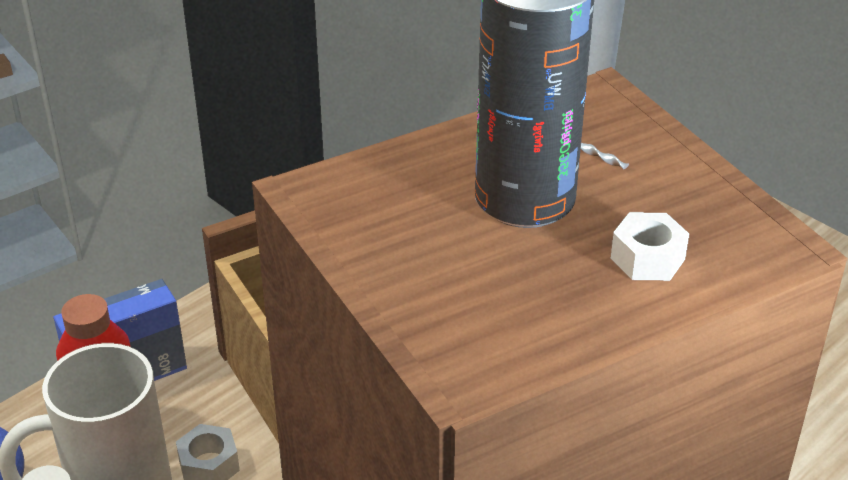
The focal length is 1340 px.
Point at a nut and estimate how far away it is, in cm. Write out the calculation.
Position in the image: (649, 246)
Edge pixels: (612, 246), (686, 246)
Span in pixels = 686 − 612 = 74 px
Real span ≈ 3.6 cm
Distance from the camera = focal length × real span / span in pixels = 1340 × 3.6 / 74 = 65.2 cm
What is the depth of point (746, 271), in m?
0.663
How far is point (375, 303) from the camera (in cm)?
64.5
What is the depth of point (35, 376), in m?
2.315
